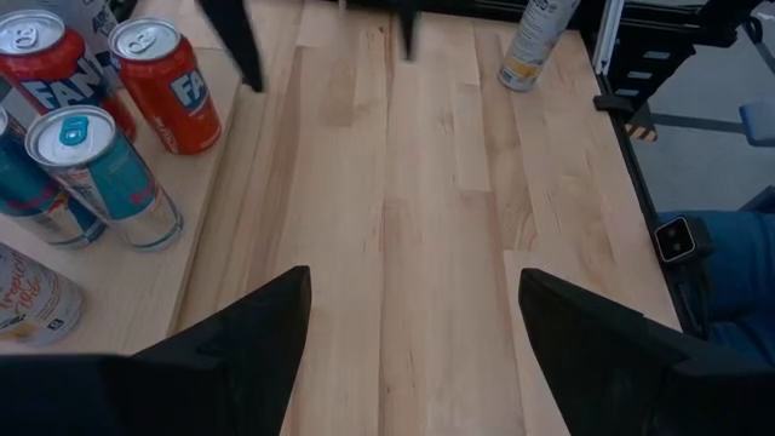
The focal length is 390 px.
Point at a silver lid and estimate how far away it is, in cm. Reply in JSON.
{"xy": [143, 40], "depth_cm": 32.9}
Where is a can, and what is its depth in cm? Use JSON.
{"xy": [76, 144], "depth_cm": 25.9}
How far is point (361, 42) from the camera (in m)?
0.61
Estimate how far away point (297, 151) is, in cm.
49.0
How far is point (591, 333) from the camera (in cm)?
7.8
